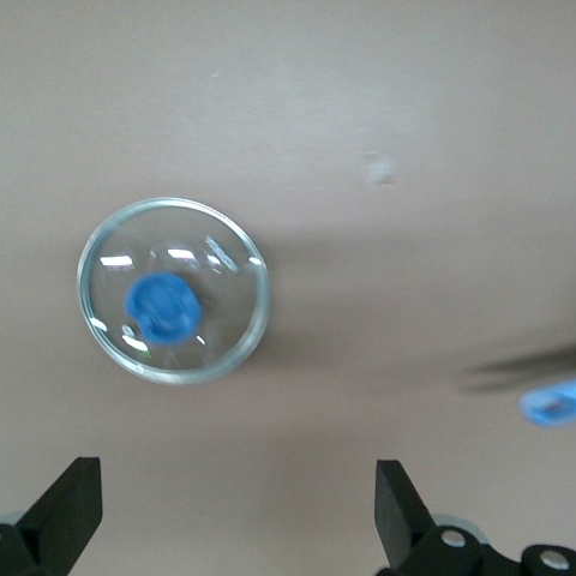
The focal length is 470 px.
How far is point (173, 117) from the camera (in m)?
0.40
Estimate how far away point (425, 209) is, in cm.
41.7
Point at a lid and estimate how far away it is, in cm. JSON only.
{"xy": [174, 279], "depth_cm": 37.8}
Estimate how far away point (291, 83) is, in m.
0.39
